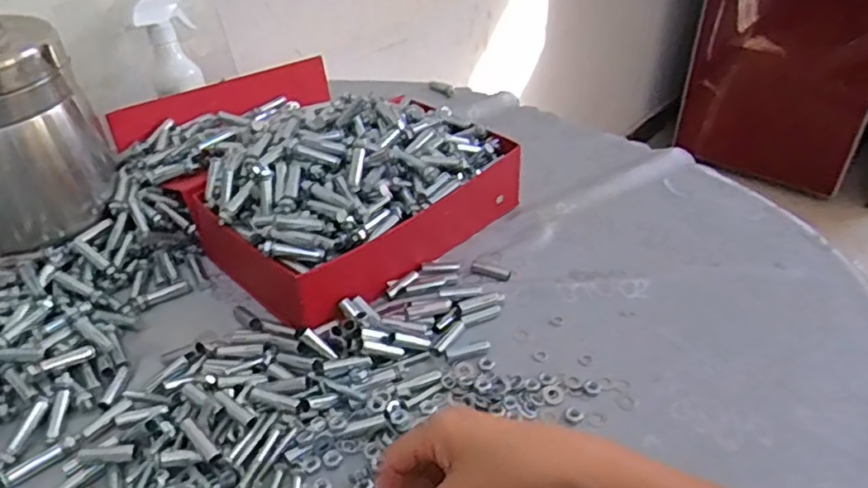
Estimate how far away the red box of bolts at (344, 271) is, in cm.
71.0
